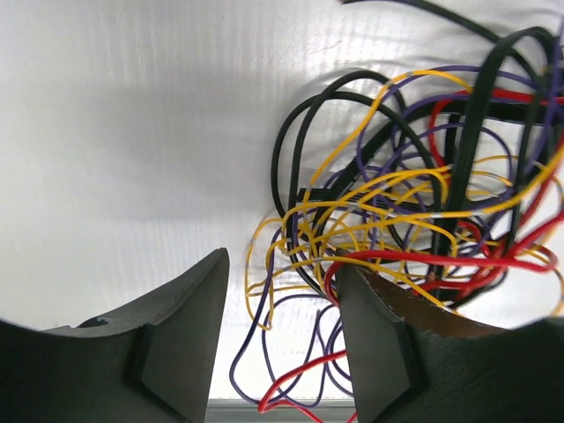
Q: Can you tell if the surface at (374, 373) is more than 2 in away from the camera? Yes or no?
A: yes
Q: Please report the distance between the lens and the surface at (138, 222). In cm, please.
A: Roughly 17.0 cm.
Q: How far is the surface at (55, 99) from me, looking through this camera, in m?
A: Approximately 0.143 m.
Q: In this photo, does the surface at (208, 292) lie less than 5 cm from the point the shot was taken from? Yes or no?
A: no
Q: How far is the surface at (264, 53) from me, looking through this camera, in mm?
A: That's 141 mm.
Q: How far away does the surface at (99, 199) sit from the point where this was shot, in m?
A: 0.164 m or so.
